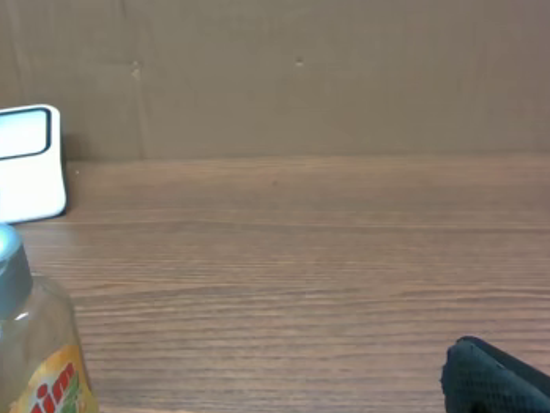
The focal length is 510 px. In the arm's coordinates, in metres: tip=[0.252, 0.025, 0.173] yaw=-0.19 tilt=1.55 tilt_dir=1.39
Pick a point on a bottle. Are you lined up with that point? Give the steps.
Bottle: pixel (10, 350)
Spot straight below the gripper: below the image
Offset right in the image: about -0.076 m
Offset up in the image: about 0.069 m
Image right, in the arm's axes = (cos(yaw), sin(yaw)) = (cos(-0.19), sin(-0.19)) = (0.982, -0.189)
Image up, in the arm's axes = (-sin(yaw), cos(yaw)) = (0.189, 0.982)
Move = offset right * image right + offset up * image up = -0.076 * (0.982, -0.189) + 0.069 * (0.189, 0.982) = (-0.062, 0.082) m
Target = tip + move = (0.252, 0.025) + (-0.062, 0.082) = (0.190, 0.107) m
Distance to move = sqrt((-0.062)^2 + 0.082^2) = 0.103 m
Lined up (within 0.02 m)? 0.103 >= 0.02, so no
